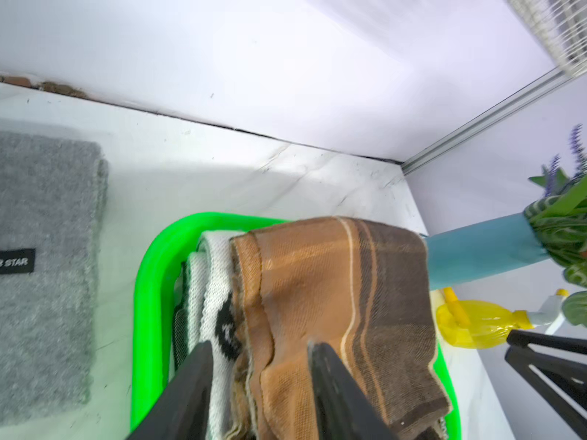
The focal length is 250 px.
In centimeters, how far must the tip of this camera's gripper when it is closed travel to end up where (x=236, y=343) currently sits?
11.6

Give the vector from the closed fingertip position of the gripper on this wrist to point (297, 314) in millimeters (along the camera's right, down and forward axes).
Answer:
(12, 22, 105)

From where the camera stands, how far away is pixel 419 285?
0.31 m

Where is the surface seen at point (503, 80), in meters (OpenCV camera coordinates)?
(0.421, -0.264, 0.542)

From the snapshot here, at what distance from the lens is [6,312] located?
0.15 m

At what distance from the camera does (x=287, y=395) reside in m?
0.19

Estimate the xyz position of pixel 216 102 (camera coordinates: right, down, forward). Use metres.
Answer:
(-0.113, -0.159, 0.344)

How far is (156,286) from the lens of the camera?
176 millimetres

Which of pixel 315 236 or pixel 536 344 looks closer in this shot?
pixel 315 236

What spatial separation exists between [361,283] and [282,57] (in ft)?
0.90

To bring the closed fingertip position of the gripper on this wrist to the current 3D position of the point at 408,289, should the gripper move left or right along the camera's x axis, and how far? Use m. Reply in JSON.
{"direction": "right", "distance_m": 0.141}

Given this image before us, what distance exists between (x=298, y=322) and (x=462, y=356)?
21.88 inches

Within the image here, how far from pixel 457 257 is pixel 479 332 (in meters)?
0.18

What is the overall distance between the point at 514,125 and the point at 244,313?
74.3 centimetres

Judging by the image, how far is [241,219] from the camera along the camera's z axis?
0.24 meters

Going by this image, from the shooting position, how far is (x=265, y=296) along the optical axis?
19.1cm

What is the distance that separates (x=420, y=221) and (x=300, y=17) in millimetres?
576

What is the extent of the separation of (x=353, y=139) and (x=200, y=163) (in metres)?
0.35

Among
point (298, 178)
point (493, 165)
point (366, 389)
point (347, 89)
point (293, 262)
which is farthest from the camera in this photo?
point (493, 165)

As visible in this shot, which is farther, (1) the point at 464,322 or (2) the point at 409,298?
(1) the point at 464,322

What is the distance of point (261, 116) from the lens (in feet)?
1.30

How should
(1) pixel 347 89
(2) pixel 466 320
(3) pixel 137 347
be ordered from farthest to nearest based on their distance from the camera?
(2) pixel 466 320
(1) pixel 347 89
(3) pixel 137 347

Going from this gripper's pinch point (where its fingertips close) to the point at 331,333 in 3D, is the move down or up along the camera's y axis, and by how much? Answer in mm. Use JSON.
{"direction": "down", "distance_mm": 45}

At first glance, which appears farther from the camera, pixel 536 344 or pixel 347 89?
pixel 347 89

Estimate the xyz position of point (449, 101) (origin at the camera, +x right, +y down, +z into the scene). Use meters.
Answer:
(0.320, -0.231, 0.545)

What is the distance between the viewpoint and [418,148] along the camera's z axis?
2.339ft

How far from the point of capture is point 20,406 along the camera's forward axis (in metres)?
0.15
